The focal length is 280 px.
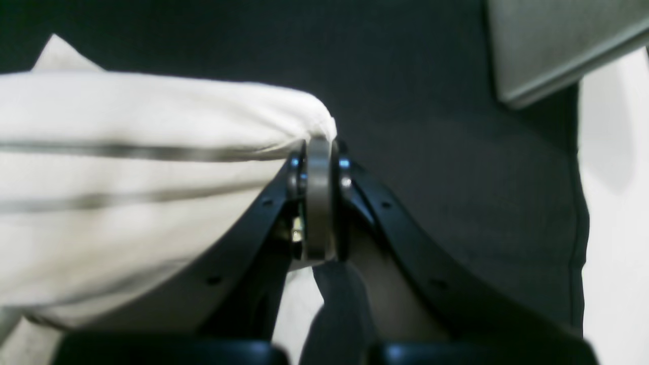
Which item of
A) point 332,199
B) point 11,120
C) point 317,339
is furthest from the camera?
point 317,339

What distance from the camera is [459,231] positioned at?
8.10 inches

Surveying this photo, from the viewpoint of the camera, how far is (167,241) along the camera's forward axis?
135mm

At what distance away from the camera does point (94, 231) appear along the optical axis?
0.433 ft

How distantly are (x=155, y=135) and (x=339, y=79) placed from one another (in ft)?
0.407

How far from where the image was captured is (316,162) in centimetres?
9.5

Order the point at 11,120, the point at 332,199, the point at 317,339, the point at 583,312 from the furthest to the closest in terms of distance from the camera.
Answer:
1. the point at 583,312
2. the point at 317,339
3. the point at 11,120
4. the point at 332,199

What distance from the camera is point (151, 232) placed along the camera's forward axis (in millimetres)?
135

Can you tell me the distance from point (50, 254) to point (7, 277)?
0.064 feet

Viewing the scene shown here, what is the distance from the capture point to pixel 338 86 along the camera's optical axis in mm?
199

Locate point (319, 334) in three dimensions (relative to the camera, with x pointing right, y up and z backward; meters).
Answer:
(-0.004, -0.094, -0.172)

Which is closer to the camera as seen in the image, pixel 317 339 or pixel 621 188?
pixel 317 339

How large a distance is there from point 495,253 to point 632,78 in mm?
249

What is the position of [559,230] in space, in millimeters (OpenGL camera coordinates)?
(193, -40, -227)

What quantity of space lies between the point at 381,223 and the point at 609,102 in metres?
0.329

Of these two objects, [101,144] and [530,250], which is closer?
[101,144]

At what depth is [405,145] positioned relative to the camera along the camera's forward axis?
0.674 feet

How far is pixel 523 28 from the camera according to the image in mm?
198

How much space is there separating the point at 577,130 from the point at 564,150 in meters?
0.026

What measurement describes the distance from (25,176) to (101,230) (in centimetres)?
4.3

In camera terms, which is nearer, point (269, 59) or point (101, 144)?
point (101, 144)

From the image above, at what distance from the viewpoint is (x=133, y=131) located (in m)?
0.137

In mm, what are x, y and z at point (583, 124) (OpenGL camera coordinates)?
(234, 53, -249)
